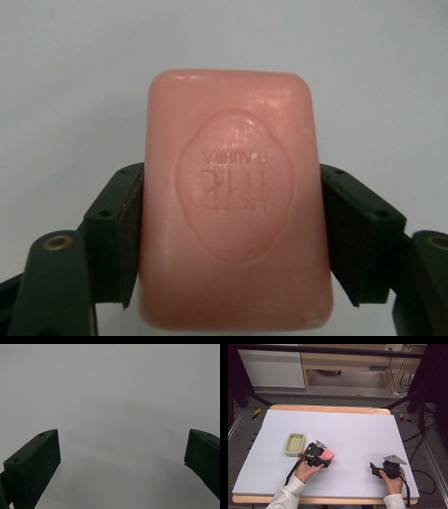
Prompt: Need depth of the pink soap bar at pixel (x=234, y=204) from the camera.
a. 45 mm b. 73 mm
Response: b. 73 mm

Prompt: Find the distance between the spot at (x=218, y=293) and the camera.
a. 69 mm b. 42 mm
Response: a. 69 mm

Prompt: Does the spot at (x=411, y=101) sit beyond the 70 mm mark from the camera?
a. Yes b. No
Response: a. Yes

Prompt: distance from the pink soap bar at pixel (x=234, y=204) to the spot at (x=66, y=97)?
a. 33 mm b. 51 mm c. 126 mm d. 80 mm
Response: c. 126 mm

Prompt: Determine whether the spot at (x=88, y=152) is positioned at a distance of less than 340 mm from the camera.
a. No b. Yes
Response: b. Yes

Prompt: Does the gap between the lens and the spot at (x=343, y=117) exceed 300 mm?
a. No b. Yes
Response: a. No

